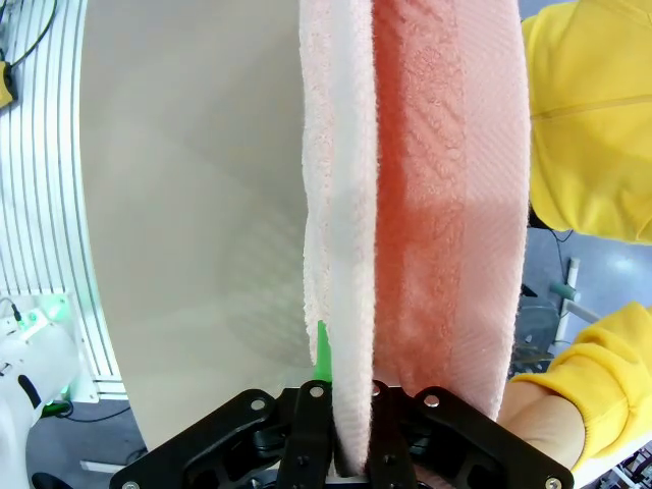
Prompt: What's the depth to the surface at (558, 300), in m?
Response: approx. 1.683 m

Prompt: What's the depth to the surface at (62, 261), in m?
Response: approx. 0.547 m

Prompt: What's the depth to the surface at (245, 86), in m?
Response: approx. 0.416 m

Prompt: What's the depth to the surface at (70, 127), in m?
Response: approx. 0.500 m

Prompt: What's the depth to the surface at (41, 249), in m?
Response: approx. 0.534 m

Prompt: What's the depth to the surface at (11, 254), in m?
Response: approx. 0.523 m

